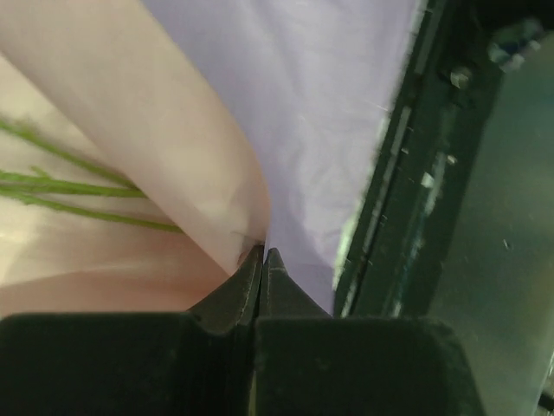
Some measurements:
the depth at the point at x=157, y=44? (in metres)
0.260 metres
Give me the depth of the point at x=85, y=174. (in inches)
10.1 inches
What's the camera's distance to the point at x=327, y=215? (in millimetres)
363 millimetres
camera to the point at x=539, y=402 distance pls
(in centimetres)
63.9 centimetres
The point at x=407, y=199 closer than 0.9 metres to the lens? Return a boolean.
true
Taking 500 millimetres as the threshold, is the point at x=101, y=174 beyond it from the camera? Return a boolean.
false
